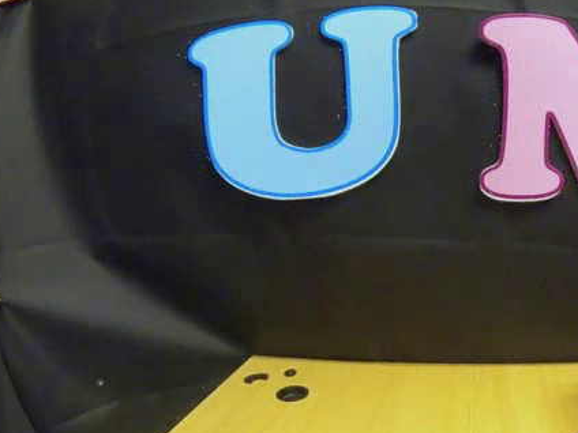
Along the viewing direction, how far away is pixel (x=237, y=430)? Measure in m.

Depth: 0.540 meters.

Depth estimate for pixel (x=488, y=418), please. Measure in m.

0.477 meters or so.

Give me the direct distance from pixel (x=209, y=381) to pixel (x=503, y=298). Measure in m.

Roughly 0.558 meters in a straight line.

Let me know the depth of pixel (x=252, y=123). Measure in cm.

Its depth is about 63.2 centimeters.

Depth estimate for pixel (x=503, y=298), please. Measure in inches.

About 22.9 inches from the camera.

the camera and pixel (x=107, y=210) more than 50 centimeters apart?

yes

